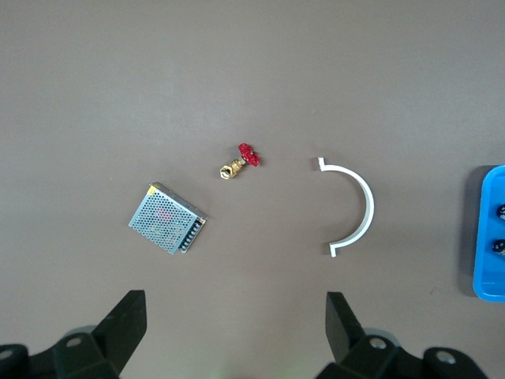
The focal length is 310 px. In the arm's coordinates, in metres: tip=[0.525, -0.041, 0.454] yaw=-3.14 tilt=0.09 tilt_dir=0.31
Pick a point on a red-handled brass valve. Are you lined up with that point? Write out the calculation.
Red-handled brass valve: pixel (241, 160)
Going straight down, the gripper lands at: (268, 197)
Offset right in the image ~ -0.051 m
Offset up in the image ~ 0.075 m
Image right, in the arm's axes = (cos(yaw), sin(yaw)) = (cos(-3.14), sin(-3.14)) = (-1.000, -0.002)
Image up, in the arm's axes = (-sin(yaw), cos(yaw)) = (0.002, -1.000)
Move = offset right * image right + offset up * image up = -0.051 * (-1.000, -0.002) + 0.075 * (0.002, -1.000) = (0.051, -0.075) m
New position = tip + move = (0.525, -0.041) + (0.051, -0.075) = (0.576, -0.116) m
Length of the move = sqrt(0.051**2 + (-0.075)**2) = 0.091 m
Lined up (within 0.02 m)? 0.091 >= 0.02, so no
